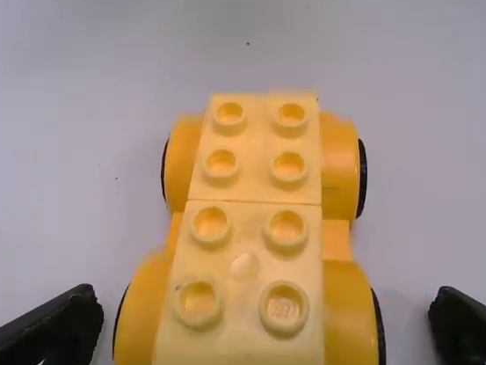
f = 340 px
Prompt: How much left-right adjustment before the fingers are lined up with the pale yellow block located at 242,326?
Response: Left by 0.4 cm.

Prompt: what depth is the pale yellow block located at 242,326 at
Response: About 6.5 cm.

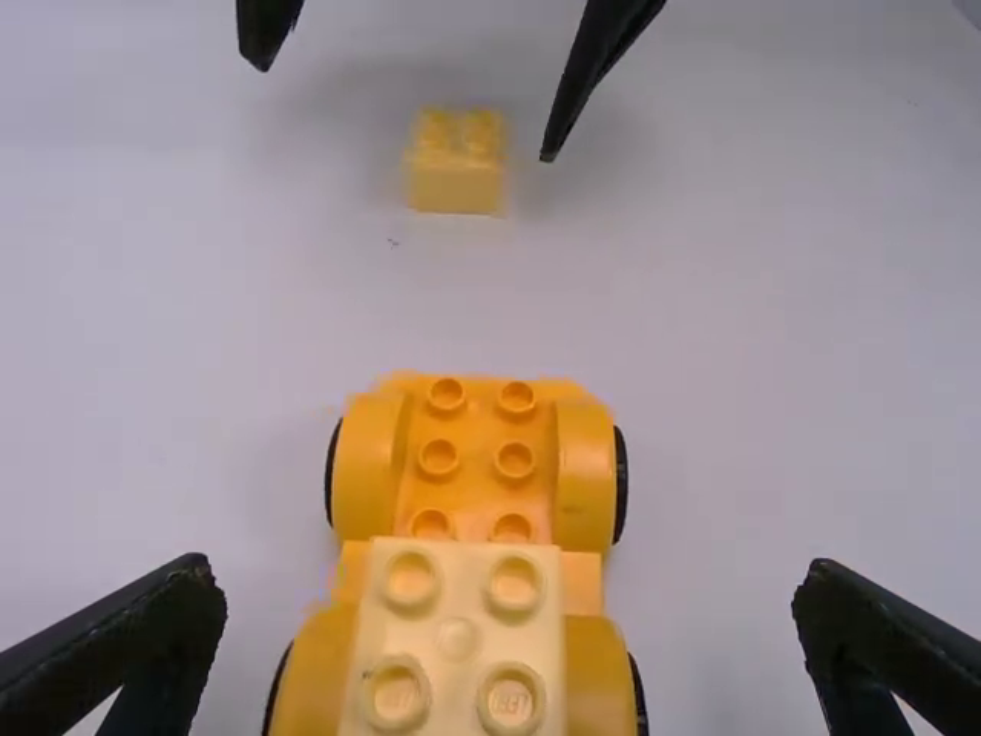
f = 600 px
Prompt: How much left-right adjustment before the fingers are lined up with the block located at 454,157?
Response: Left by 1.7 cm.

Prompt: what depth is the block located at 454,157 at
Response: About 20.0 cm.

